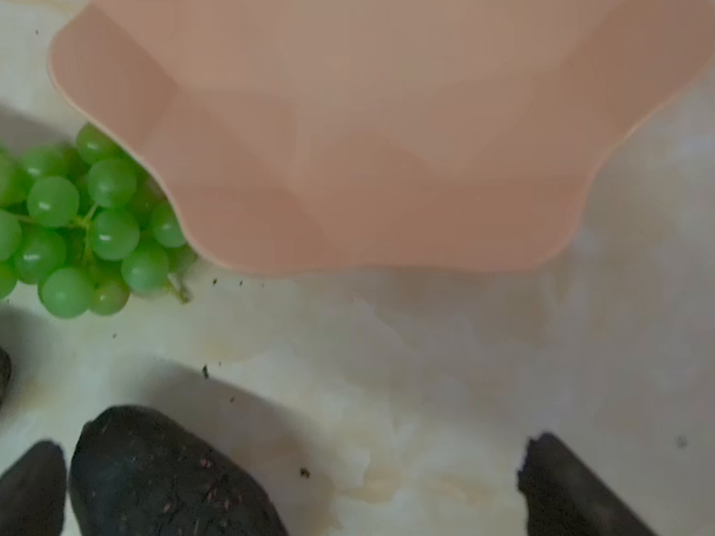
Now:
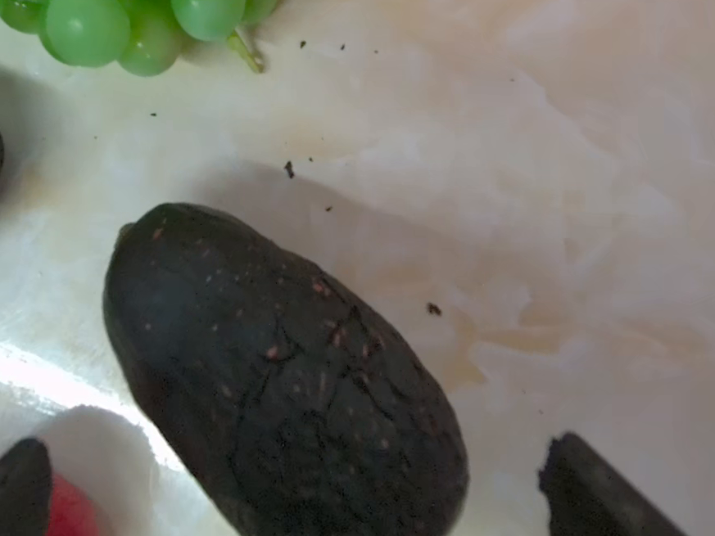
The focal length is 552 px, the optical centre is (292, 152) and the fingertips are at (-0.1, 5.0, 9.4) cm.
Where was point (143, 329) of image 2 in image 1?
[91, 496]
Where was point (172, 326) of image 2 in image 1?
[108, 493]
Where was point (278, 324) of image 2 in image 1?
[173, 489]
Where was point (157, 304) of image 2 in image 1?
[101, 478]
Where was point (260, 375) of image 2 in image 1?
[157, 525]
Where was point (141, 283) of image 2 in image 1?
[92, 464]
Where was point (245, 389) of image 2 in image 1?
out of view
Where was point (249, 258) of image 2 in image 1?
[161, 443]
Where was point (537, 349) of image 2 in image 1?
[377, 500]
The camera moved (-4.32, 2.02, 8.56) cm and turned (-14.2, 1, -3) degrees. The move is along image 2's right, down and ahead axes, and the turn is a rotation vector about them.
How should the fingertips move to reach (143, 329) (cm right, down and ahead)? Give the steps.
Match in image 1: (91, 496)
Lens distortion: small
With the camera's turn undone = (91, 496) rotated by (14.2, -1, 3) degrees = (90, 320)
Disparity in x = 90 - 143 = -53 px
Pixels from centre = 90 - 292 = -202 px
Depth = (focal length * move right - pixels from centre * move ahead) / disparity = (552 * (-4.32) - (-202) * 8.56) / (-53) = (-2384.64 - (-1729.12)) / (-53) = -655.52 / (-53) = 12.4 cm
Right of the camera: about -3.3 cm
Down from the camera: about 3.7 cm
Offset = (right, down, depth) - fingertips = (-3.3, 3.7, 12.4) - (-0.1, 5.0, 9.4) = (-3.2, -1.3, 3.0) cm
Between the fingers? no
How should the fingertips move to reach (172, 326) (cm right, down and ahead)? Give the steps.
Match in image 1: (108, 493)
Lens distortion: small
With the camera's turn undone = (108, 493) rotated by (14.2, -1, 3) degrees = (105, 319)
Disparity in x = 105 - 172 = -67 px
Pixels from centre = 105 - 292 = -187 px
Depth = (focal length * move right - pixels from centre * move ahead) / disparity = (552 * (-4.32) - (-187) * 8.56) / (-67) = (-2384.64 - (-1600.72)) / (-67) = -783.92 / (-67) = 11.7 cm
Right of the camera: about -2.5 cm
Down from the camera: about 3.4 cm
Offset = (right, down, depth) - fingertips = (-2.5, 3.4, 11.7) - (-0.1, 5.0, 9.4) = (-2.4, -1.6, 2.3) cm
Between the fingers? no
